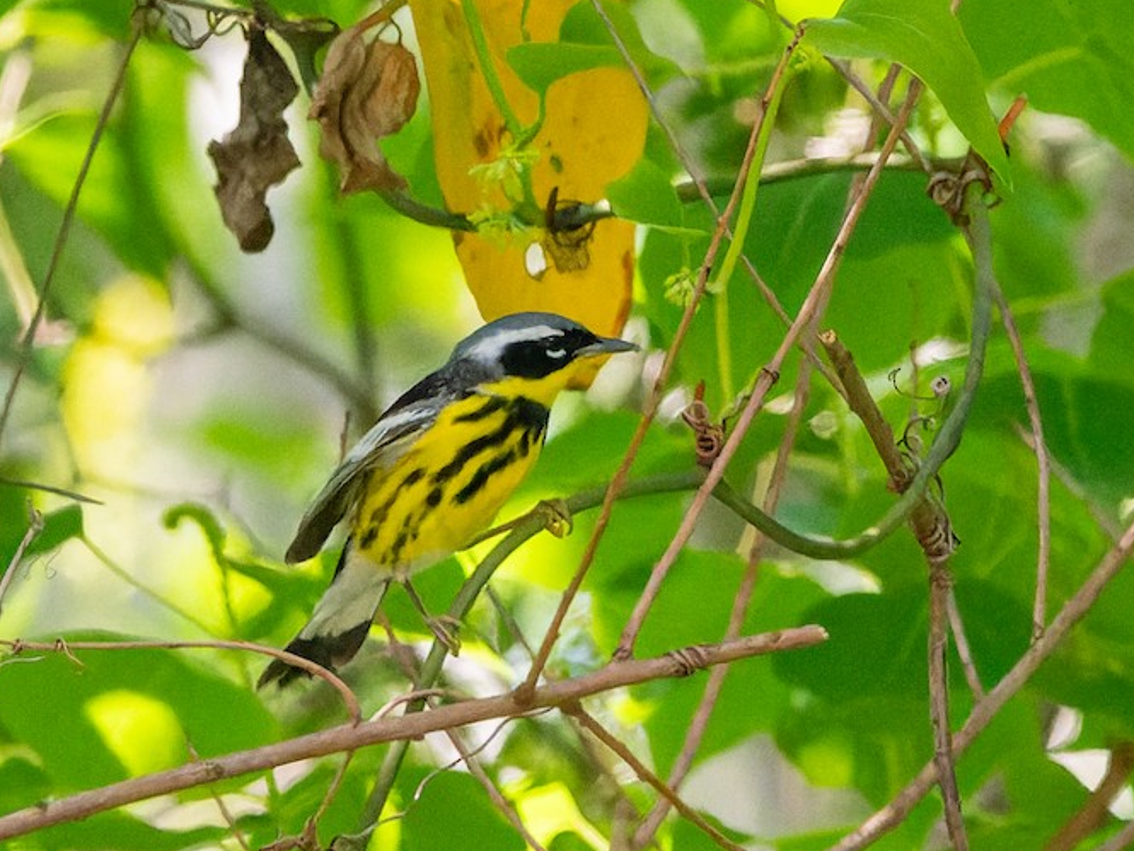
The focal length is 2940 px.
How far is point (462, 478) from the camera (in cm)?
87.2
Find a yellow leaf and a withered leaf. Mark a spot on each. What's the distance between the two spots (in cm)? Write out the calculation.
Yellow leaf: at (560, 116), depth ~ 71.2 cm
Withered leaf: at (256, 145), depth ~ 74.0 cm
Offset in the image plane ~ 7.7 cm
Depth offset = 74.0 - 71.2 = 2.8 cm
Total distance = sqrt(offset in the image plane**2 + depth offset**2) = sqrt(7.7**2 + 2.8**2) = 8.2 cm
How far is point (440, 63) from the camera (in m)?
0.72
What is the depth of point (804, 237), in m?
0.71
